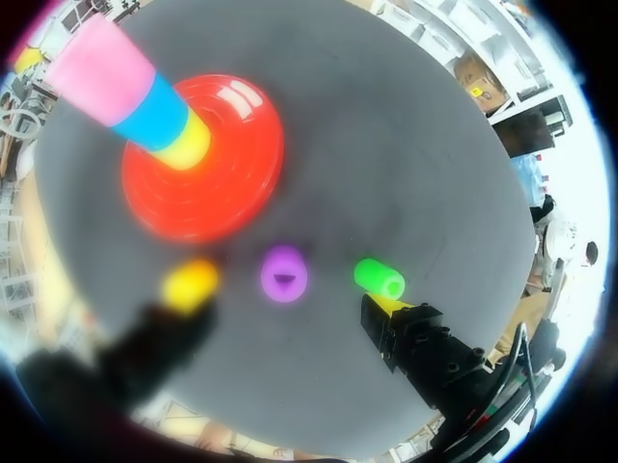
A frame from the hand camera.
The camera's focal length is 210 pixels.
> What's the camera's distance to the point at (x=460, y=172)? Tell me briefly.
19.9cm from the camera.
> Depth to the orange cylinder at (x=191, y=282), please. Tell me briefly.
About 13.3cm.
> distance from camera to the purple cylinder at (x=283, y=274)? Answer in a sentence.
The depth is 13.1cm.
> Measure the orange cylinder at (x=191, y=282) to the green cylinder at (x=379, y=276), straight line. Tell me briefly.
Best guess: 14.2cm.
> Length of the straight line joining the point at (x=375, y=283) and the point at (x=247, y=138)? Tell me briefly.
Straight line: 15.6cm.
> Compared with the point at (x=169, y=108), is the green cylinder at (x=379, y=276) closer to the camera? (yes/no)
No
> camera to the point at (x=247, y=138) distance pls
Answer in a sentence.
Its depth is about 15.6cm.
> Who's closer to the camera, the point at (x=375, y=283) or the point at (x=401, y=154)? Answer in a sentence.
That would be the point at (x=375, y=283).
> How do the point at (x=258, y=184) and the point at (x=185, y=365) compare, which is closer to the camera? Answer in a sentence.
The nearer one is the point at (x=185, y=365).
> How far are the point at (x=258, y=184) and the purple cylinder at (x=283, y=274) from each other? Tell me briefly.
Close to 7.4cm.
